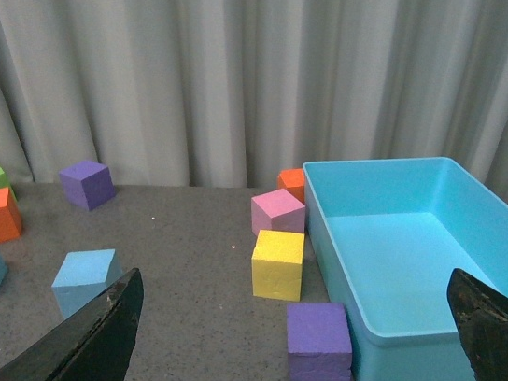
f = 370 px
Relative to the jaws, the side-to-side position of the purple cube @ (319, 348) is 48 mm to the right.
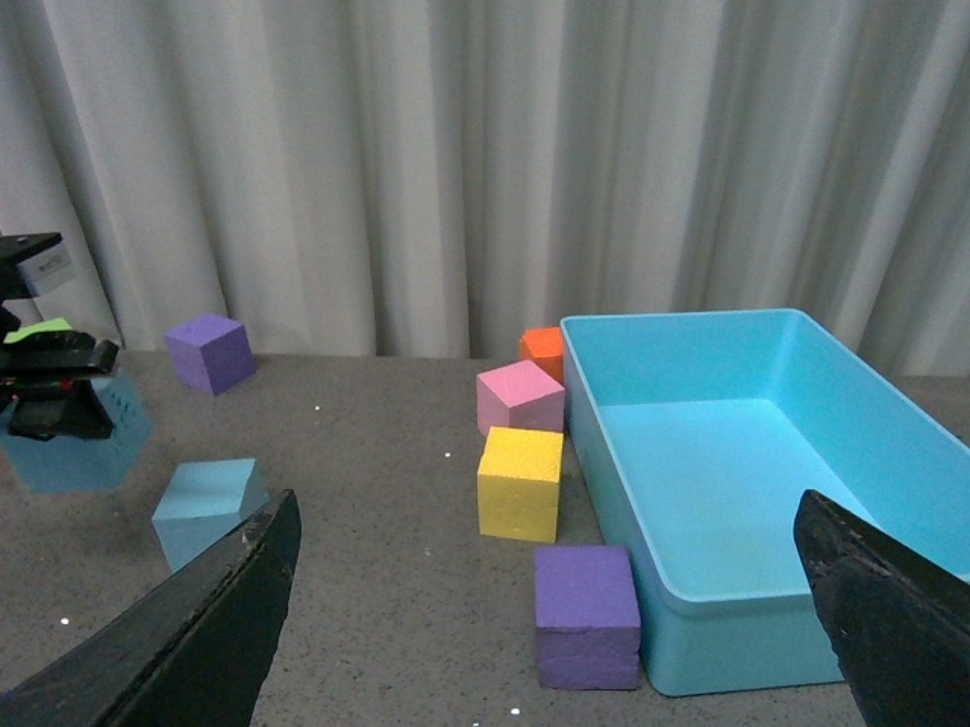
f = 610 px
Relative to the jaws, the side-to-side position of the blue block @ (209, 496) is 199 mm to the left.
